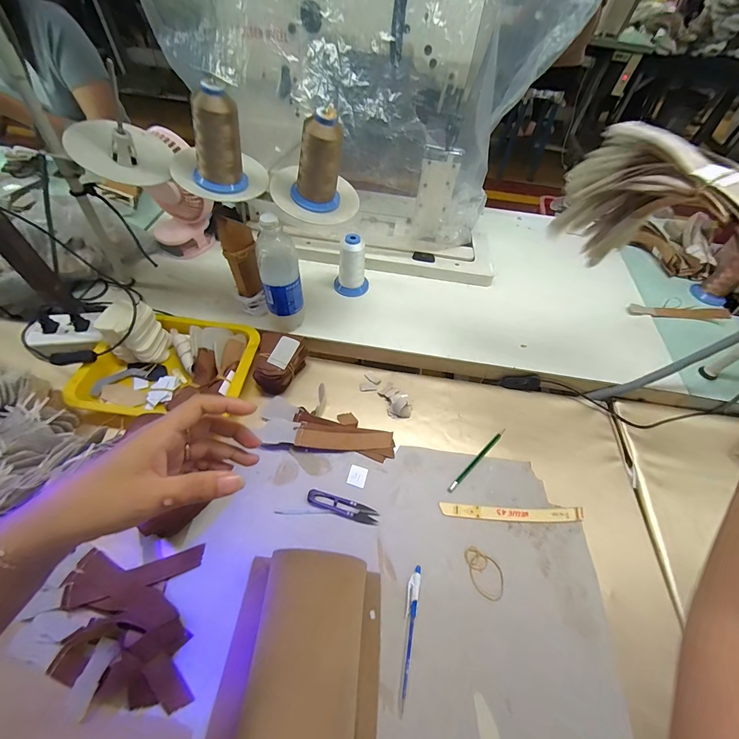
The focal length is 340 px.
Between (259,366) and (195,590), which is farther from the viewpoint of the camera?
(259,366)

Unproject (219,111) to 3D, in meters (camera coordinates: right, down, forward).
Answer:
(-0.181, -0.312, 0.412)

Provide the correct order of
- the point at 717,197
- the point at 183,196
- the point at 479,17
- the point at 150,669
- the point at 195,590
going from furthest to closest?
the point at 183,196
the point at 479,17
the point at 195,590
the point at 150,669
the point at 717,197

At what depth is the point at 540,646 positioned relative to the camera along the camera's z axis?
15.62 inches

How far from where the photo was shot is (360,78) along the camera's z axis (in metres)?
0.541

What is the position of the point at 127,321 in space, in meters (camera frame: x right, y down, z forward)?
(-0.380, -0.075, 0.533)

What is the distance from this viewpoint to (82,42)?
0.854 m

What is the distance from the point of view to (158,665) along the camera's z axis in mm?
360

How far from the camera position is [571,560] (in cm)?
45.3

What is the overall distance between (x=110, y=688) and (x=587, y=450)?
2.220ft

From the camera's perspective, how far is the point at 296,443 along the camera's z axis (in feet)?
1.662

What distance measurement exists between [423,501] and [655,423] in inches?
16.91

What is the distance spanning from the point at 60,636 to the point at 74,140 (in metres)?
0.590

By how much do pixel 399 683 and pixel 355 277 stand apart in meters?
0.604

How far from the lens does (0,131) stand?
0.926 metres

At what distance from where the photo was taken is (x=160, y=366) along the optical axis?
0.587 meters

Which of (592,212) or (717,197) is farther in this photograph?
(592,212)

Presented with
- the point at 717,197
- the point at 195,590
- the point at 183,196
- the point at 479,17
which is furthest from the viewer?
the point at 183,196

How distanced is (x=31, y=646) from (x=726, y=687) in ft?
1.944

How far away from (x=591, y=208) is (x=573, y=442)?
35.1 centimetres

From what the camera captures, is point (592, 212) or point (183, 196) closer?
point (592, 212)

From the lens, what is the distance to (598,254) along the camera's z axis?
45.1cm

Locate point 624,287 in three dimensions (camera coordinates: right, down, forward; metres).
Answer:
(0.556, -0.179, 0.741)
